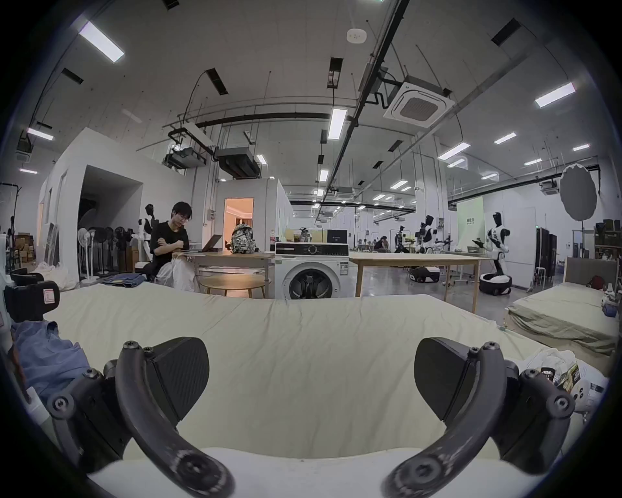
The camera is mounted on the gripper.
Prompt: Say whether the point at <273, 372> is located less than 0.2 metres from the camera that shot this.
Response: No

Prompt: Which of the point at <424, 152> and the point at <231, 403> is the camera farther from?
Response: My answer is the point at <424, 152>.

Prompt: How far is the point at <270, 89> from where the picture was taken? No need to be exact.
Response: Roughly 3.6 metres from the viewpoint.

